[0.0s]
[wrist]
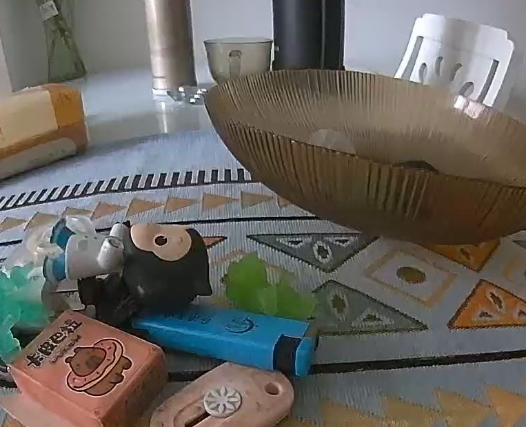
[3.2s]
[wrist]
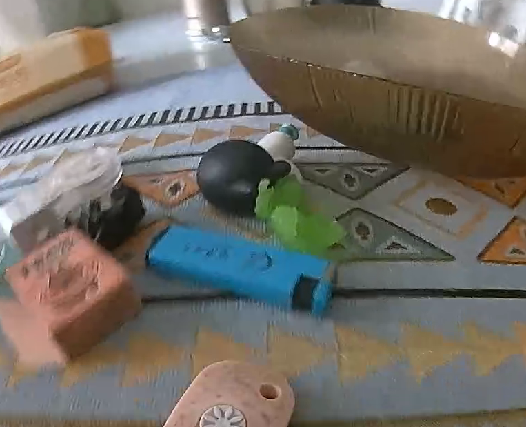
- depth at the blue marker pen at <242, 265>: 16.8 centimeters
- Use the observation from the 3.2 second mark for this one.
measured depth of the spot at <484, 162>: 19.3 centimeters
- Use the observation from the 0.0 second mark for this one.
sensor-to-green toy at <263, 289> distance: 18.2 centimeters
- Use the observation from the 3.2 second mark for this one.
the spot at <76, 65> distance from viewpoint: 36.2 centimeters
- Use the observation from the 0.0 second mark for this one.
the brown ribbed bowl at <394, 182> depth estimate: 18.6 centimeters
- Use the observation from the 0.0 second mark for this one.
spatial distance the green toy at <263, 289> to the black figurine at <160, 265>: 4.8 centimeters
